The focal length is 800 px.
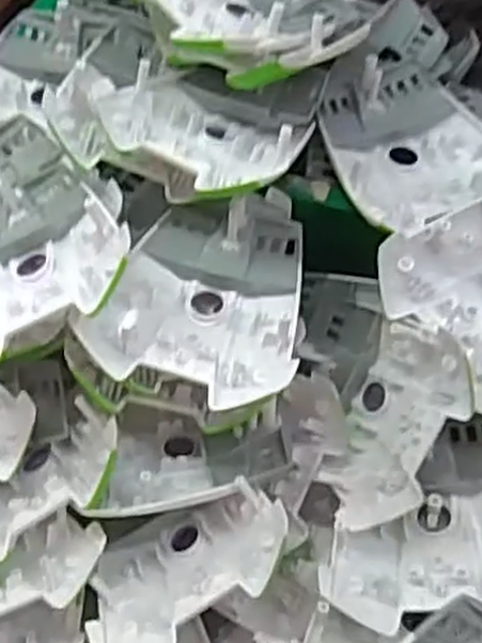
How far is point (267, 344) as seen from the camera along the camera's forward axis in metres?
0.37

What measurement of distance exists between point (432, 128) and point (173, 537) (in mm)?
258

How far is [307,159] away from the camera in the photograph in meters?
0.44

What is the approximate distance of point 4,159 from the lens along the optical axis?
16.99 inches

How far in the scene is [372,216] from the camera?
0.39 meters

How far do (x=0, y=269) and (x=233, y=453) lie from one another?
0.15 m

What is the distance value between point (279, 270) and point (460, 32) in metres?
0.21

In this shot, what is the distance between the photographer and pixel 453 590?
36.9 cm

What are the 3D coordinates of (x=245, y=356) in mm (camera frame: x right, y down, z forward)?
(2, 15, 366)

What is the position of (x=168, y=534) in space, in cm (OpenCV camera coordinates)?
(-3.7, 10.8, 40.8)

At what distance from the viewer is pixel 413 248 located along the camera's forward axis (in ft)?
1.28

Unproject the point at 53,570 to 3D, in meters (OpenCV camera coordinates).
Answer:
(-0.088, 0.116, 0.374)

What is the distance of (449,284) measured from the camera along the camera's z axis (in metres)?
0.40

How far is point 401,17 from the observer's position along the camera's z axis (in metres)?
0.47

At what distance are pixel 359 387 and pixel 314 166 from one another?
12.3cm

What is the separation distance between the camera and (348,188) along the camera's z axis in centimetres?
40.1

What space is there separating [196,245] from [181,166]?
0.04 m
